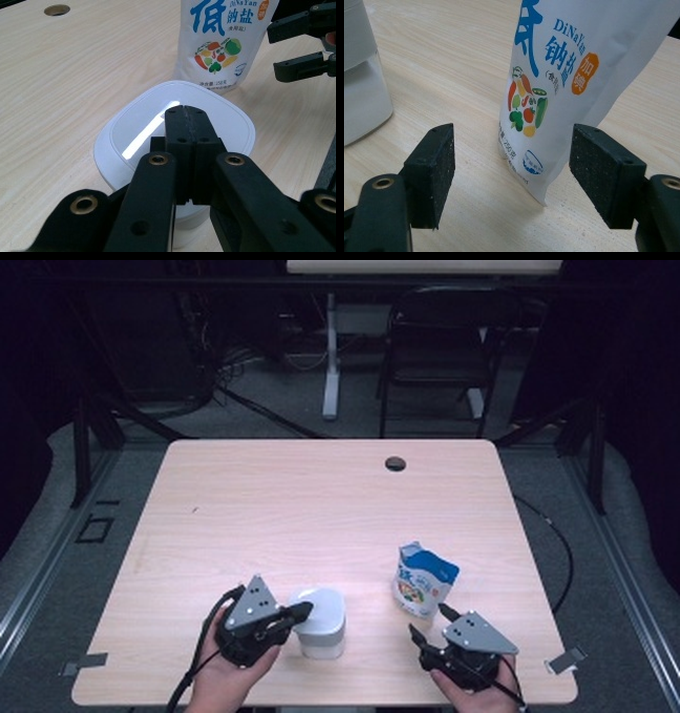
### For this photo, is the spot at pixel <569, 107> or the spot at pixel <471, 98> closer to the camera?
The spot at pixel <569, 107>.

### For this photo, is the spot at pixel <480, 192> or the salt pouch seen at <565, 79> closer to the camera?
The salt pouch seen at <565, 79>.

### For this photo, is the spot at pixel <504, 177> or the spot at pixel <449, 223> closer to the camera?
The spot at pixel <449, 223>.

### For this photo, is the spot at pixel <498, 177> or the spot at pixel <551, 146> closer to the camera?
The spot at pixel <551, 146>.

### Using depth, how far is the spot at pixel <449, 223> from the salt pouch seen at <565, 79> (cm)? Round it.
12 cm.

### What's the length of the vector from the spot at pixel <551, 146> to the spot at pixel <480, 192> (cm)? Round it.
8 cm.

